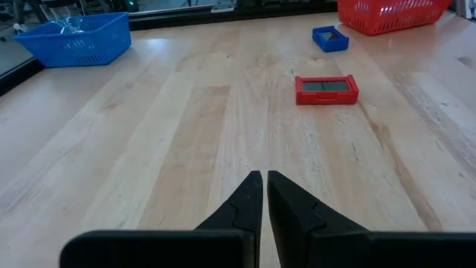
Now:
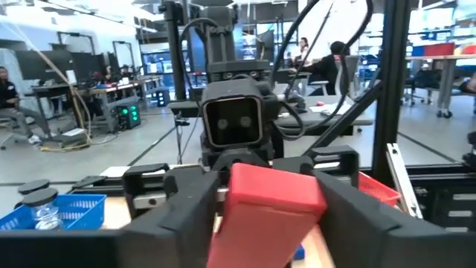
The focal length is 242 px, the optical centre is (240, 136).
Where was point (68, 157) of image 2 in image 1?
hidden
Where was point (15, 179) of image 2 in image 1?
hidden
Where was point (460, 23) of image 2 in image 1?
out of view
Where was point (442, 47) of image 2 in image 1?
out of view
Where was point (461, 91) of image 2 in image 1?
out of view
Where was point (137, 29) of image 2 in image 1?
out of view
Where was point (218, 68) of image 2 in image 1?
out of view
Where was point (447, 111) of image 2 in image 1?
out of view
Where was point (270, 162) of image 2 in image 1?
moved
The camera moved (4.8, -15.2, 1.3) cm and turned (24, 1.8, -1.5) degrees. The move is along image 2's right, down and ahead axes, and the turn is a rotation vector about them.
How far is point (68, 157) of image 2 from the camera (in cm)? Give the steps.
Same point in image 1: hidden, so can't triangulate
Estimated depth ~ 324.4 cm
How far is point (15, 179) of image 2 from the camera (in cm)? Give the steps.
Same point in image 1: hidden, so can't triangulate
Estimated depth ~ 267.7 cm
